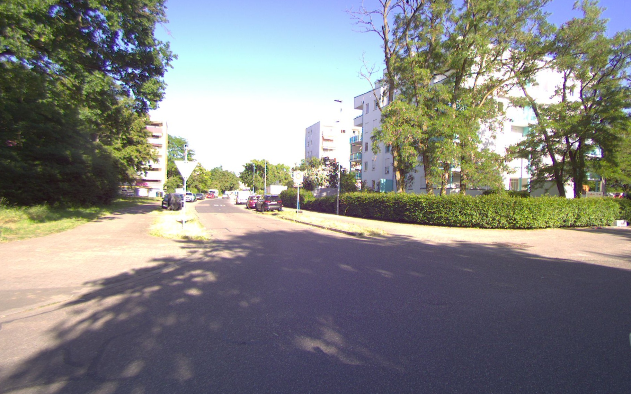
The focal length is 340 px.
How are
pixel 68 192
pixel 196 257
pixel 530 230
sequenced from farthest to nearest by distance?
1. pixel 68 192
2. pixel 530 230
3. pixel 196 257

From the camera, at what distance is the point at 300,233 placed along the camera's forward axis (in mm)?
13466

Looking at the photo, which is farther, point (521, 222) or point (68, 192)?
point (68, 192)

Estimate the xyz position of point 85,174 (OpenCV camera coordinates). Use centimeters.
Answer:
(-1636, -152, 2432)

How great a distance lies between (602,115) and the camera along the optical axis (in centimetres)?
2342

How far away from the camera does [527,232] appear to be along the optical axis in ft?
48.1

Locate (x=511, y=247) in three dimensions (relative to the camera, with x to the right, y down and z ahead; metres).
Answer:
(6.35, 1.58, 11.00)

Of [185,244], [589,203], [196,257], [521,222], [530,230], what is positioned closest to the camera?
[196,257]

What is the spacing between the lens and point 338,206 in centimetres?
2688

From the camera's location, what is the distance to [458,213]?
1681cm

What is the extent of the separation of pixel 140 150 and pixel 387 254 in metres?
36.7

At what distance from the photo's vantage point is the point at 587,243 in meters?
12.1

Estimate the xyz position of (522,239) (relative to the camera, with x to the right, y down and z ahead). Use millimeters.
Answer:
(7631, 1526, 12567)

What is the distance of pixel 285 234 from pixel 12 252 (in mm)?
7895

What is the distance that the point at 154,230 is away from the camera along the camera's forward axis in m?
12.0

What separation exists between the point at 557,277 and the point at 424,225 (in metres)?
10.3

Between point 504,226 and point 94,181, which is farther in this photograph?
point 94,181

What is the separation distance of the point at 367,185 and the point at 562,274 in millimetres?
39972

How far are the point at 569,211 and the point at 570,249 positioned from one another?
8.28 metres

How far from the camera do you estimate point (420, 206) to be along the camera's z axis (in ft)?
59.4

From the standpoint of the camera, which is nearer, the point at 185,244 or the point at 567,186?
the point at 185,244

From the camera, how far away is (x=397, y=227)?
52.9ft

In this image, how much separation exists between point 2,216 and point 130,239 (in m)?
7.02
